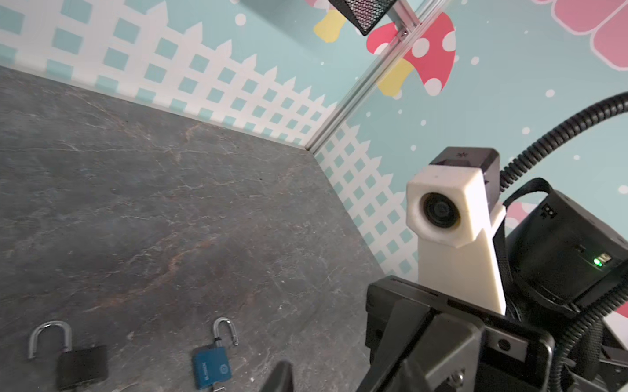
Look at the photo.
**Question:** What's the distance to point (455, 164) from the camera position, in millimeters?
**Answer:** 139

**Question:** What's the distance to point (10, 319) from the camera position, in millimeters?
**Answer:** 279

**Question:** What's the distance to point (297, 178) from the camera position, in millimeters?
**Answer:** 765

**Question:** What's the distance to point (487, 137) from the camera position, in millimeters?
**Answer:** 658

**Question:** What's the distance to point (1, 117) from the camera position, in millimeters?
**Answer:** 389

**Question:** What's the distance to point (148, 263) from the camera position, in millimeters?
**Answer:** 383

